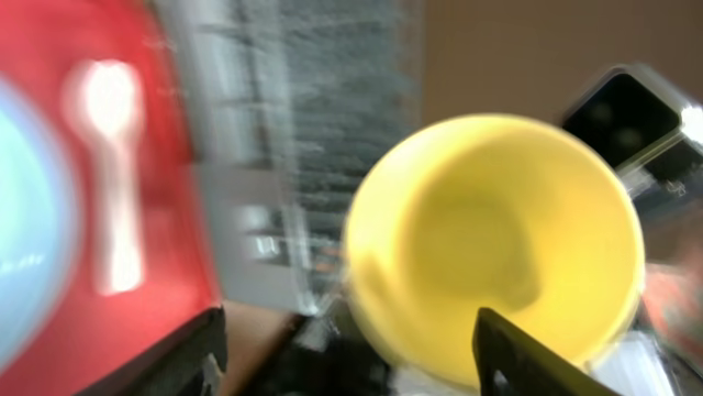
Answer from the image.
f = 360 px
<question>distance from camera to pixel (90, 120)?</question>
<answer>21.8 cm</answer>
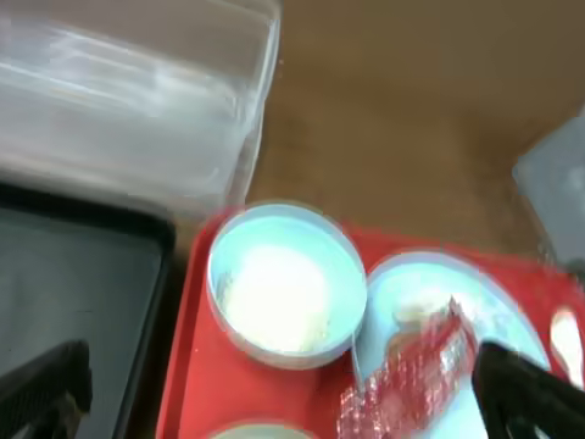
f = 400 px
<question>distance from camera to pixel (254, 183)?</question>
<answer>38.4 cm</answer>
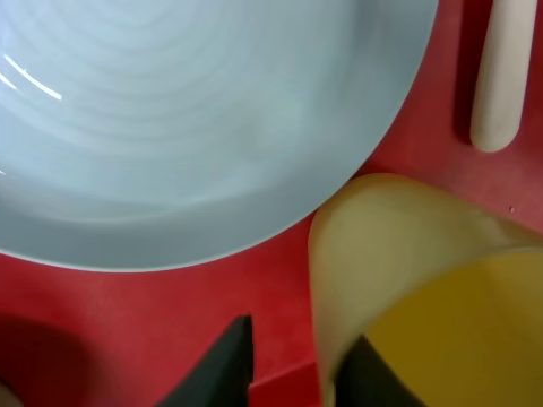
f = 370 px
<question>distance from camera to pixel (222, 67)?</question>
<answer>12.5 cm</answer>
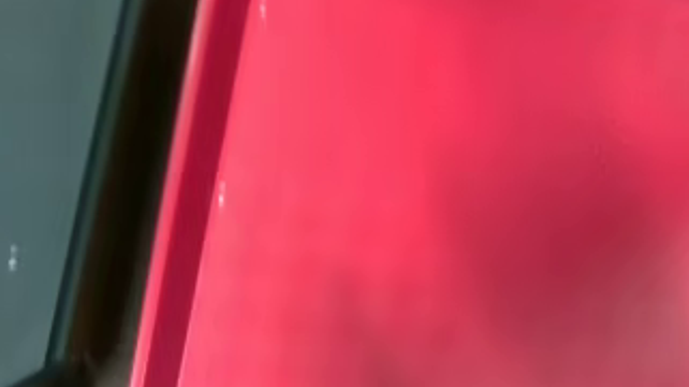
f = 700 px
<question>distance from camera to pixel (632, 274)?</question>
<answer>25.1 cm</answer>
